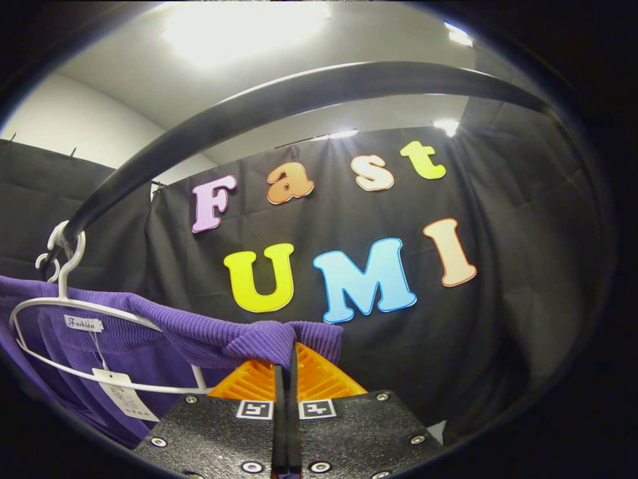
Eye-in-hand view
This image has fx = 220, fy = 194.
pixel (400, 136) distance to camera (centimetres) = 96.3
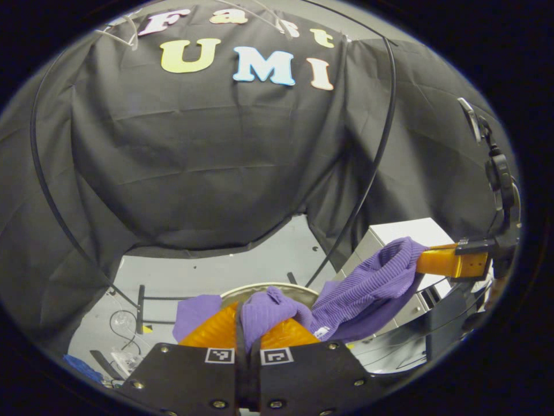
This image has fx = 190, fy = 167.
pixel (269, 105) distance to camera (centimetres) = 87.0
